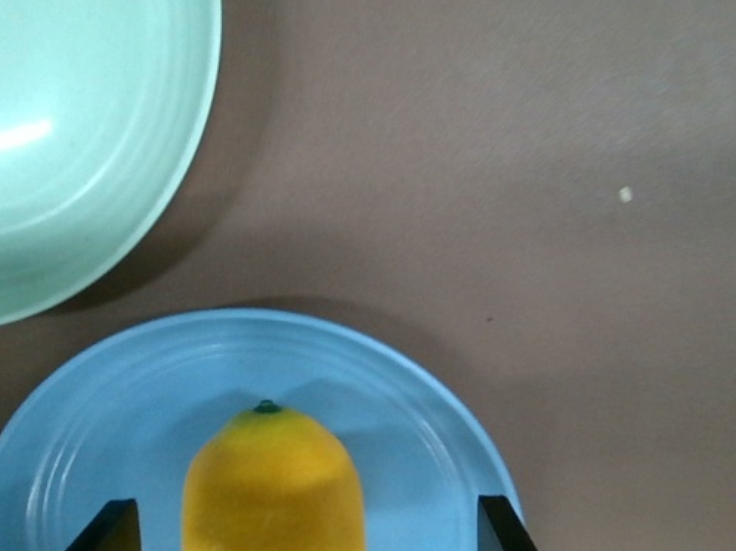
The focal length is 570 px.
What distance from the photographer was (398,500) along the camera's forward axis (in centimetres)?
21.5

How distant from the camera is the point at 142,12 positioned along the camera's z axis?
18.5 cm

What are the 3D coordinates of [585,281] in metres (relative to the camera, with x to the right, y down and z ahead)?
(0.080, 0.002, 0.213)

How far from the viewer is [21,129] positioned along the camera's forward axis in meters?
0.196

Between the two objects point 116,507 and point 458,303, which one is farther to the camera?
point 458,303

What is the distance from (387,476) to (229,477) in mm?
67

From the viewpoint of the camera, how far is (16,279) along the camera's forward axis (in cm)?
18.9

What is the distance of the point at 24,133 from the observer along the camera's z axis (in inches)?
7.72

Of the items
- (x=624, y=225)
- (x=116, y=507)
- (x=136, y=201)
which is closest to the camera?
(x=116, y=507)

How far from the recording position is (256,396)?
0.679 feet

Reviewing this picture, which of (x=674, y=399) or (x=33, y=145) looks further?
(x=674, y=399)

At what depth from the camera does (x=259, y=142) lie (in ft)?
0.666

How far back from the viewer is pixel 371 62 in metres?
0.199

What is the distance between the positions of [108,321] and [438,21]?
0.160 metres

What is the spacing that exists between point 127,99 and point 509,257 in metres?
0.144

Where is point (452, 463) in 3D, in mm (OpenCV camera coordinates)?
(31, 69, 210)

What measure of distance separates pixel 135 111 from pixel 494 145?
4.88 inches
